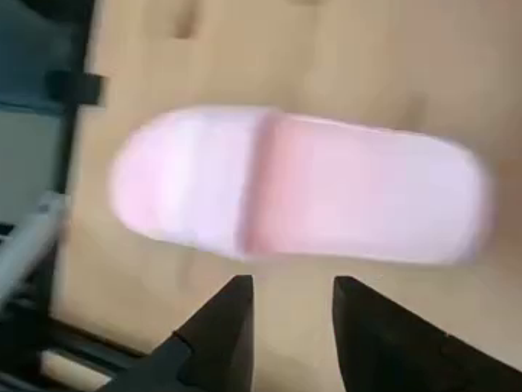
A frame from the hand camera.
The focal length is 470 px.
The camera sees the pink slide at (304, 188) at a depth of 0.297m.
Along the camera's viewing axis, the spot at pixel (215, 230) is 0.287m out.
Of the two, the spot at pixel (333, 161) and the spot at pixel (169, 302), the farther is the spot at pixel (169, 302).
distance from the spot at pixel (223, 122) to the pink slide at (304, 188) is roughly 0.065m
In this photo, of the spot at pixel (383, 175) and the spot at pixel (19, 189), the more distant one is the spot at pixel (19, 189).
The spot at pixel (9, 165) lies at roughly 1.457m from the camera.
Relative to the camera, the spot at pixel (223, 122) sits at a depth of 0.294m.
